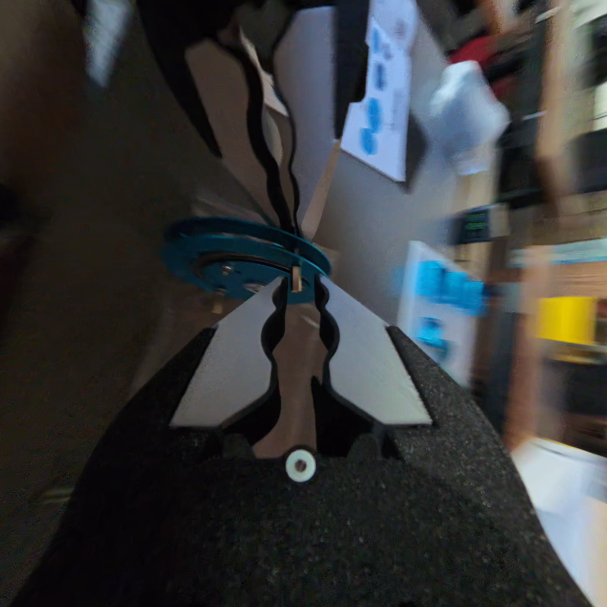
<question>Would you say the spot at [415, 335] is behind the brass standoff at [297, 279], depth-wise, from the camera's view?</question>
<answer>yes</answer>
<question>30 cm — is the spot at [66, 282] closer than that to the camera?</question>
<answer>yes</answer>
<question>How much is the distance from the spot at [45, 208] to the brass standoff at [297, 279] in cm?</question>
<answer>17.3 cm</answer>
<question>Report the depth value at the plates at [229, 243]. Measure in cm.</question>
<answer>14.1 cm</answer>
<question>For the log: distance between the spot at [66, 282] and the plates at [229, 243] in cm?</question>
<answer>12.6 cm</answer>
